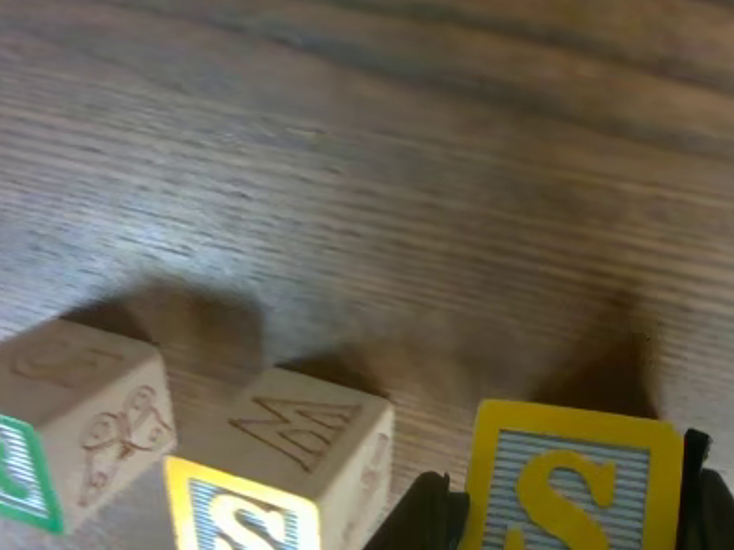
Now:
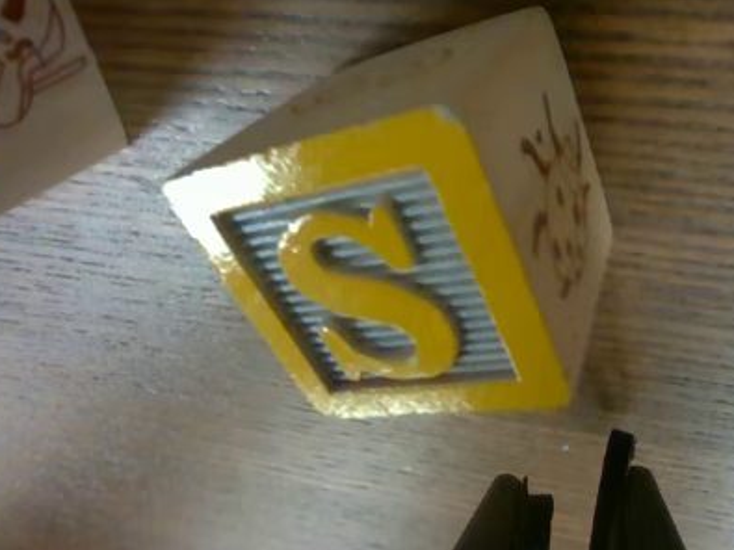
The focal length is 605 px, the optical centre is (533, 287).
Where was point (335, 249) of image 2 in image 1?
moved
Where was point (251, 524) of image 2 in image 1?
out of view
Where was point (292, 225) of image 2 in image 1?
moved
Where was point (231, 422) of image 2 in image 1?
out of view
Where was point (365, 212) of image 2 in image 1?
moved
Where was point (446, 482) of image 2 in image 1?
out of view
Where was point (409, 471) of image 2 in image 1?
out of view
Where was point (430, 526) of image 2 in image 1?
out of view
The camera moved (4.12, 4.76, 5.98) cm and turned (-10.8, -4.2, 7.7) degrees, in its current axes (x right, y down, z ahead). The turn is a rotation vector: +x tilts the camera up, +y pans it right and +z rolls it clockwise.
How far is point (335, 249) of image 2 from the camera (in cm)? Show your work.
Same point in image 1: it moved, so can't triangulate
Depth ≈ 5.5 cm
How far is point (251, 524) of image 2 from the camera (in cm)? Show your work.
Same point in image 1: out of view, so can't triangulate
Depth ≈ 15.7 cm
